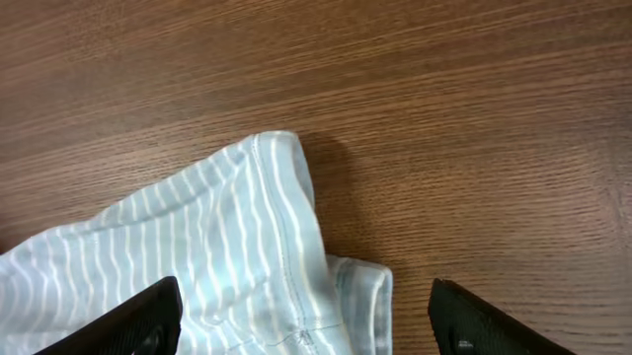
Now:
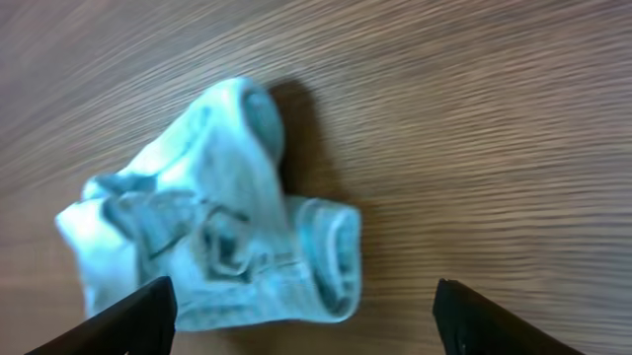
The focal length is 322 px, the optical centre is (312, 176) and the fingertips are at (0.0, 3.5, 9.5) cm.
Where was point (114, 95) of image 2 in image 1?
[43, 160]
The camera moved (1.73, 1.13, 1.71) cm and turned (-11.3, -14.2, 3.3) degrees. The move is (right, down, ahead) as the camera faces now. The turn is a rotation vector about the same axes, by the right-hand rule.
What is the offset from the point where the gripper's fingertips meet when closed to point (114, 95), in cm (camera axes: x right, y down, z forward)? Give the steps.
Same point in image 1: (43, 160)
Lens distortion: small
With the camera's turn undone = (43, 160) rotated by (11.3, 14.2, -3.3) degrees = (151, 114)
Shift in x = 151 - 114 = 37 px
Pixels from centre = 151 - 312 = -161 px
Depth = (focal length * move right - pixels from centre * move ahead) / shift = (322 * 1.73 - (-161) * 1.71) / 37 = (557.06 - (-275.31)) / 37 = 832.37 / 37 = 22.5 cm
Right of the camera: about -14.1 cm
Down from the camera: about -5.8 cm
From the fingertips = (right, down, depth) - fingertips = (-14.1, -5.8, 22.5) - (0.0, 3.5, 9.5) = (-14.1, -9.3, 13.0) cm
Between the fingers? no
